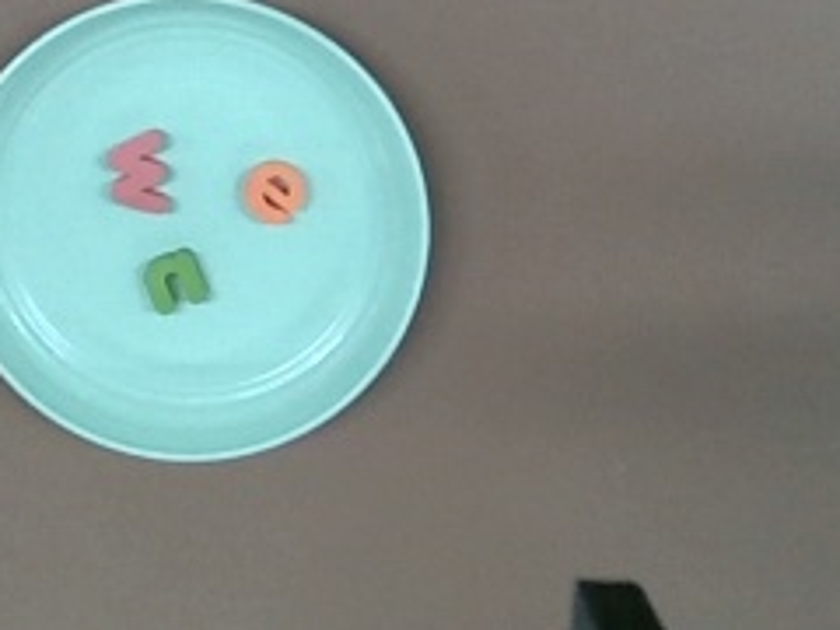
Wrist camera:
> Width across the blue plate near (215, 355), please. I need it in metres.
0.199 metres
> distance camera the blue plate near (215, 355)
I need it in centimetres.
58.8 centimetres
